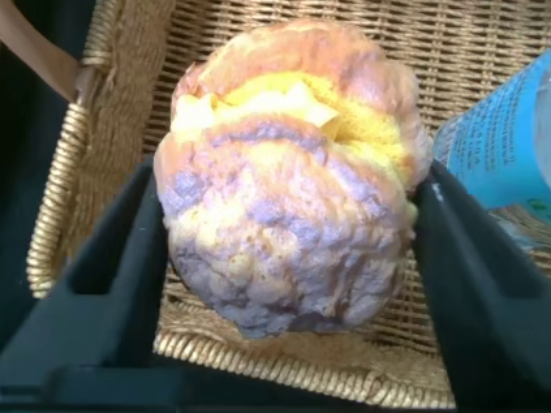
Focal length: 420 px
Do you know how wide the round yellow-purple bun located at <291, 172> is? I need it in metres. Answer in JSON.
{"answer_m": 0.062}

